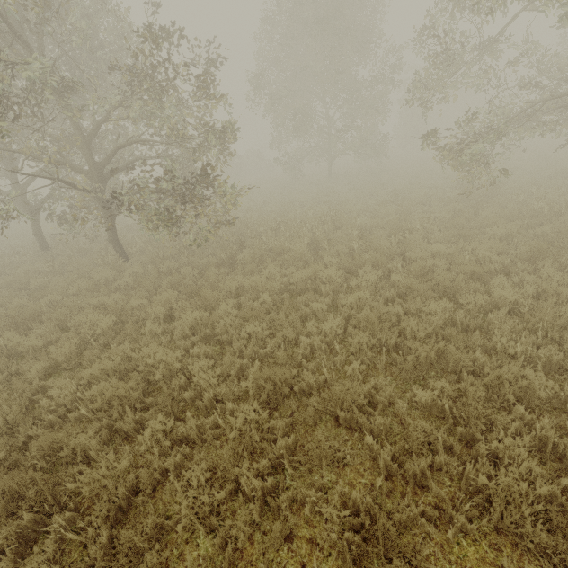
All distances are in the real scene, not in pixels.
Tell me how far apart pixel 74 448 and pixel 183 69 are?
30.5 feet

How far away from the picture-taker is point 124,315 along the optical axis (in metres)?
7.37

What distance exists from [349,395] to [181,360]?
141 inches

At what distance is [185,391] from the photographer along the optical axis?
188 inches

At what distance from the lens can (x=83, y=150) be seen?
9742 millimetres

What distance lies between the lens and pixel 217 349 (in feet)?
20.1

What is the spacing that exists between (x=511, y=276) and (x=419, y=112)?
27.4m

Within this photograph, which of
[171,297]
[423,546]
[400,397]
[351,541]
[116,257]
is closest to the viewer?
[423,546]

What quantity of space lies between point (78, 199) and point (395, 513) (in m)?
10.2

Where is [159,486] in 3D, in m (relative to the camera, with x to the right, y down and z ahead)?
(-1.62, 2.64, 3.74)

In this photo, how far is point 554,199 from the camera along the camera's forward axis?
9.91 meters

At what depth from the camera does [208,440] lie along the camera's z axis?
4.14 meters

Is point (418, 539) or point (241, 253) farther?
point (241, 253)

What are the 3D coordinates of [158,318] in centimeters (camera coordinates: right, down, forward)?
(-312, 86, 716)

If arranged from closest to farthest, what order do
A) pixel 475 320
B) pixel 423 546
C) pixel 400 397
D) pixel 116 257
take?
pixel 423 546, pixel 400 397, pixel 475 320, pixel 116 257

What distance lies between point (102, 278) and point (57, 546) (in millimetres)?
8020

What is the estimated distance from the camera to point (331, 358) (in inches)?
200

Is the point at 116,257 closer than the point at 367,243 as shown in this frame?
No

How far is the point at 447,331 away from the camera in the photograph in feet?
17.1

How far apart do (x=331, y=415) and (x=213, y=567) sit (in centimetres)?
217

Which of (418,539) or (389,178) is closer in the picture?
(418,539)

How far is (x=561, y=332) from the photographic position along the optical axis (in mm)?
4658

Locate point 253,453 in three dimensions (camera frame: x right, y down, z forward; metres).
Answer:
(-0.41, 2.33, 3.95)
